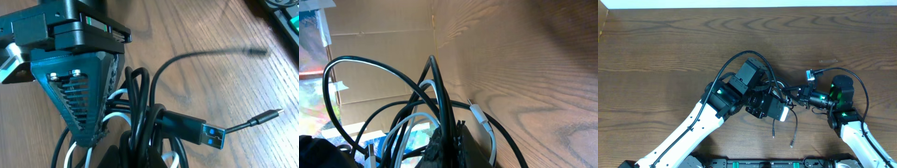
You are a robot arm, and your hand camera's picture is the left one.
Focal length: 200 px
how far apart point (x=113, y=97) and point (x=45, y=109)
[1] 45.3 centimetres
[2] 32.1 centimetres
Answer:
[2]
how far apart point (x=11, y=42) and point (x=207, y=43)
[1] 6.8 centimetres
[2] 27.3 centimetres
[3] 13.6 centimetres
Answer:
[2]
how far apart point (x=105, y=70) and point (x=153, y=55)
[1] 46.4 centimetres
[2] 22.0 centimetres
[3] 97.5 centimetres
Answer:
[2]
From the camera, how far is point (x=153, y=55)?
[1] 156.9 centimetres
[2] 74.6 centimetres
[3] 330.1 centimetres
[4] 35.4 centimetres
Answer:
[4]
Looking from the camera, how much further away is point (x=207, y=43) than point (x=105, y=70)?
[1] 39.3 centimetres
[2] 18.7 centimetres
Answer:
[2]
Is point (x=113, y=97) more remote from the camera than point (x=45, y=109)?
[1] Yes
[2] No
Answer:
[2]
